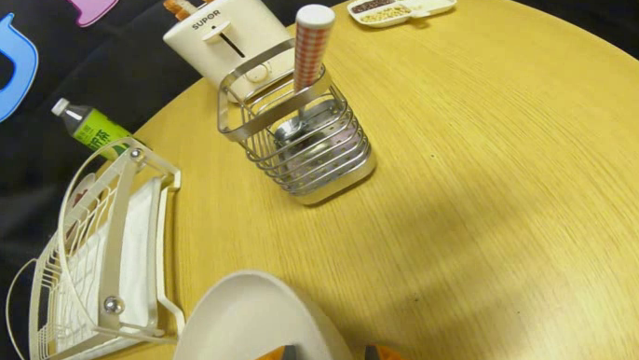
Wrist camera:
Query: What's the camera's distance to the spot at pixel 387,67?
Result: 30.4 centimeters
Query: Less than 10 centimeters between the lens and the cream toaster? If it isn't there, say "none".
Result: no
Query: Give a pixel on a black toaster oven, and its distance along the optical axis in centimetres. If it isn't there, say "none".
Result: none
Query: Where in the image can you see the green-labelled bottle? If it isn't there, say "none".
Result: 93,128
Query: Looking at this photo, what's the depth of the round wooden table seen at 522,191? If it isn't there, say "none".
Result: 16.0 centimeters
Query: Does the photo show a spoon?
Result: yes
